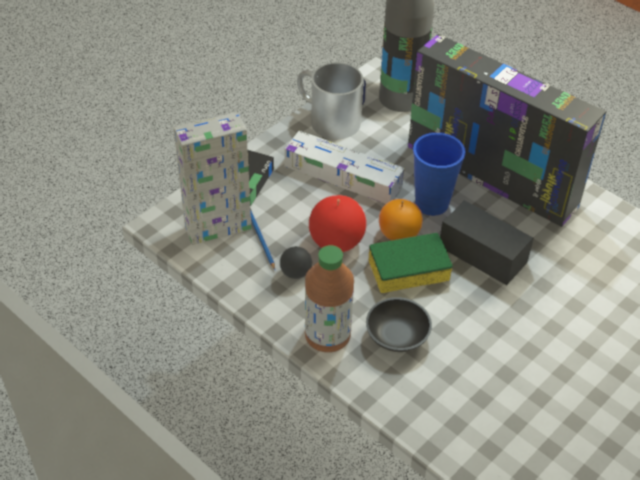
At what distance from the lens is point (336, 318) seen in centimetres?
134.4

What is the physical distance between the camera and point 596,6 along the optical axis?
3120 mm

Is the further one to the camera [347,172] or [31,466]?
[31,466]

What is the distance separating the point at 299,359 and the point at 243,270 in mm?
175

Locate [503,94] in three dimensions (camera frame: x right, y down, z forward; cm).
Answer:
(25.9, -20.5, 147.5)

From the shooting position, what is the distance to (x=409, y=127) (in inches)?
64.61

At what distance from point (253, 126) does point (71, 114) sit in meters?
0.481

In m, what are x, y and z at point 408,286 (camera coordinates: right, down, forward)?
(0.124, 0.065, 1.468)

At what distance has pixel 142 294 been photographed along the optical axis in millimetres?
2343

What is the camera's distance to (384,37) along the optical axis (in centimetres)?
165.3

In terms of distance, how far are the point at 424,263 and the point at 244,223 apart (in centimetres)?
27.1

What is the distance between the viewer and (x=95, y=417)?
129.7cm

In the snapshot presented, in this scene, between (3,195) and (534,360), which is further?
(3,195)

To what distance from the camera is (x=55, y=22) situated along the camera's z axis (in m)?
3.023

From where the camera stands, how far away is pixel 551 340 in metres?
1.415

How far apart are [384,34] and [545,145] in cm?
33.4

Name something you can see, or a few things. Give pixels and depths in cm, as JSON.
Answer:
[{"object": "box", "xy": [344, 167], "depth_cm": 158.2}, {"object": "mug", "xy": [332, 107], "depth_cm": 163.4}]

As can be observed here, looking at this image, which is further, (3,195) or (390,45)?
(3,195)
